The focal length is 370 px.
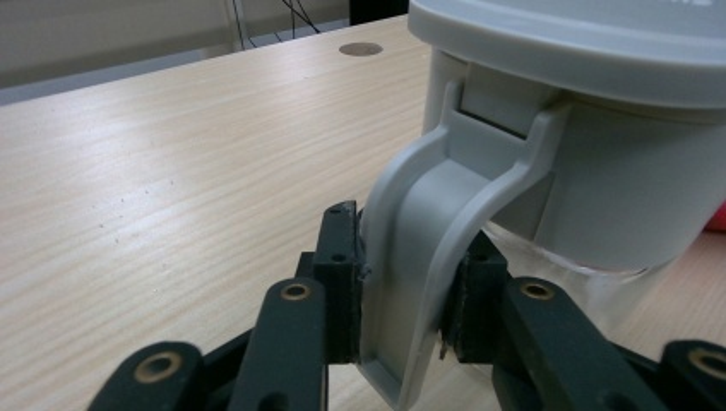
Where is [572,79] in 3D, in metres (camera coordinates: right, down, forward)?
(0.027, -0.016, 0.047)

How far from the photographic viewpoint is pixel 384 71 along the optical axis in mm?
374

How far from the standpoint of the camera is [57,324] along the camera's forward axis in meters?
0.15

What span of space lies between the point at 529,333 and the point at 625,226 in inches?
0.97

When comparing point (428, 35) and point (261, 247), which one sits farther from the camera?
point (261, 247)

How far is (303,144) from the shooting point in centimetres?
25.8

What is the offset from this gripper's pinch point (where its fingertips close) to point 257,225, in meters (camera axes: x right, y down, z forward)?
(-0.065, 0.003, 0.081)

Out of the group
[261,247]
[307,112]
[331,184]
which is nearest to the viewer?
[261,247]

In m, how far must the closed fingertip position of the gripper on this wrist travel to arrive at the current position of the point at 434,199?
0.05

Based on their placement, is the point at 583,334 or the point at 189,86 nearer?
the point at 583,334

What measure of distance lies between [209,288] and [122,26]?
1386mm

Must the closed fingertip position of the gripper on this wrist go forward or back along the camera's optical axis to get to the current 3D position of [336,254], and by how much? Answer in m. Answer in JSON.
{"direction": "back", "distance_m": 0.036}

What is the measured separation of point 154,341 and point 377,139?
0.599 feet

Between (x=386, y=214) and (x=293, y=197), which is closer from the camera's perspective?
(x=386, y=214)

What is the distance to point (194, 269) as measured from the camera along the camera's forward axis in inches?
6.69

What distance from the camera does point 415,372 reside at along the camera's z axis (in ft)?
0.26

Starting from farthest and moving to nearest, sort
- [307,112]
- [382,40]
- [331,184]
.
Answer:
[382,40] → [307,112] → [331,184]

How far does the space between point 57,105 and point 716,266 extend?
45.4 centimetres

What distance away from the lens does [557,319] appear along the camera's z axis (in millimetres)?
63

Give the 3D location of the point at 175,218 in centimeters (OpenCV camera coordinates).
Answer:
(-10.0, 0.7, 19.8)

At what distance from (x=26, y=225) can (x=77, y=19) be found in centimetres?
129.1

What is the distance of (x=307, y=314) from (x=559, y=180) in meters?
0.05

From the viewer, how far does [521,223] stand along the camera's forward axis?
72 mm

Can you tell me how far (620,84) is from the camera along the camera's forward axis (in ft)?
0.15

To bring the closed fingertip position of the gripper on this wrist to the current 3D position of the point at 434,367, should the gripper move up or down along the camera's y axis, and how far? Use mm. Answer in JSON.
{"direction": "down", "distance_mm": 51}

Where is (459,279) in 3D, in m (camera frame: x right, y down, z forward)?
(0.019, 0.015, 0.075)

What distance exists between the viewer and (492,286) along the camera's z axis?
74 mm
